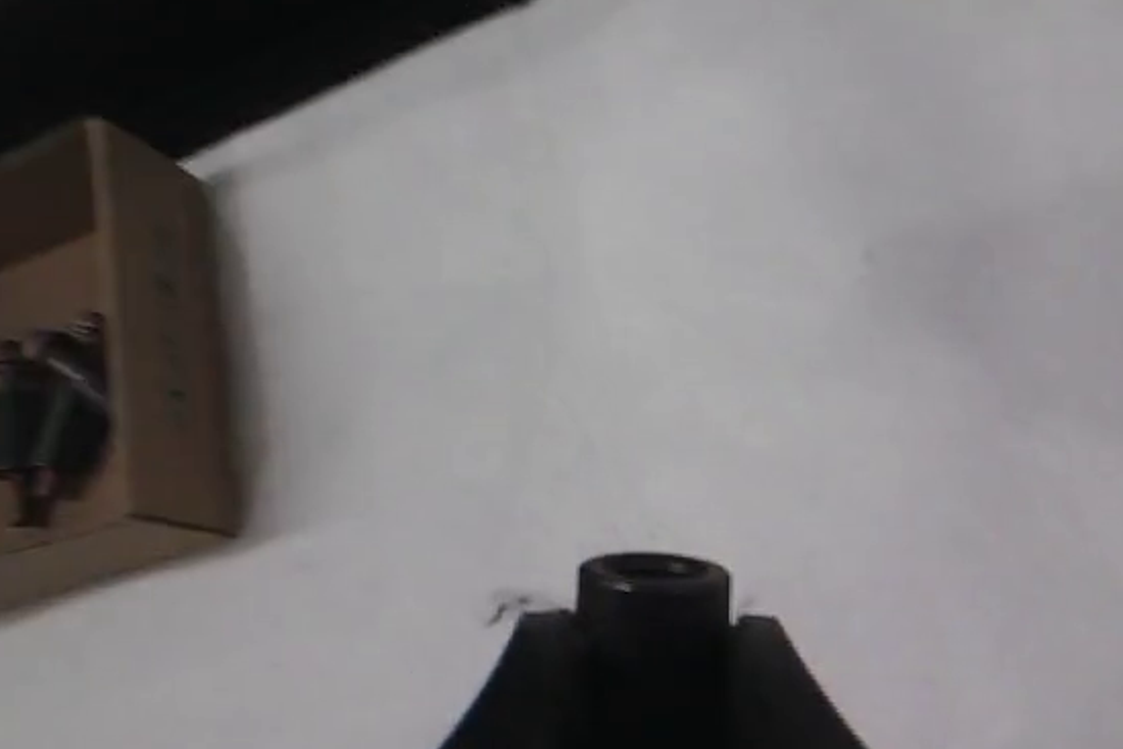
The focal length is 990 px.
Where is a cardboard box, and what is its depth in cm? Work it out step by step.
Position in the image: (99, 201)
Edges: (113, 127), (113, 574)
Span in pixels = 574 − 127 = 447 px
True span ≈ 17.9 cm
Distance from the camera = focal length × true span ÷ span in pixels = 990 × 17.9 ÷ 447 = 39.6 cm
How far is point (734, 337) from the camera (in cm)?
34.4
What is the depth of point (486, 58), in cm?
41.5
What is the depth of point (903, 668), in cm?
29.7
